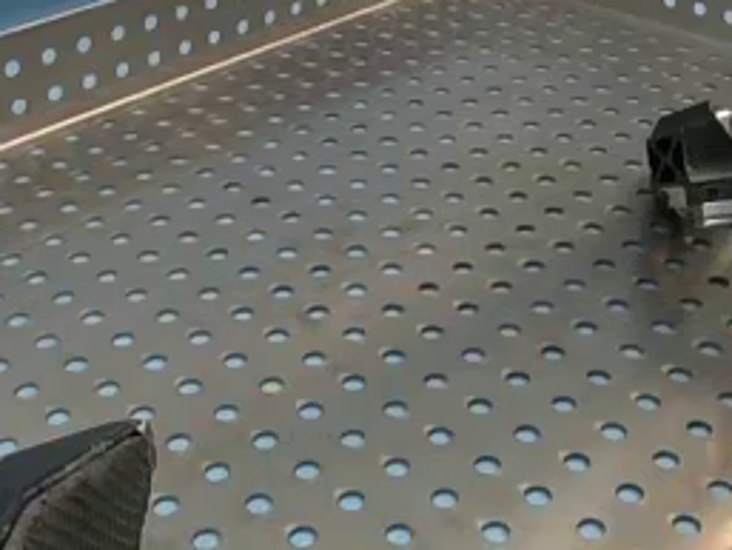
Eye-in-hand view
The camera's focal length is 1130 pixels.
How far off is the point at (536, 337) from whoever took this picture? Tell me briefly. Looking through the camera, the point at (536, 337) is about 300 mm away.
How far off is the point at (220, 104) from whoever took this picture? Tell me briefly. Looking through the camera, the point at (220, 104) is about 428 mm away.
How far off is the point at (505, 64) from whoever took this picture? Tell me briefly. Looking through the camera, the point at (505, 64) is about 450 mm away.
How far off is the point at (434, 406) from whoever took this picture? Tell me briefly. Looking through the camera, the point at (434, 406) is about 279 mm away.
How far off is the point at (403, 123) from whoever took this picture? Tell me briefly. Looking through the camera, the point at (403, 123) is about 409 mm away.
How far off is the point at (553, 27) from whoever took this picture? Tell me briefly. Looking through the camera, the point at (553, 27) is about 483 mm away.
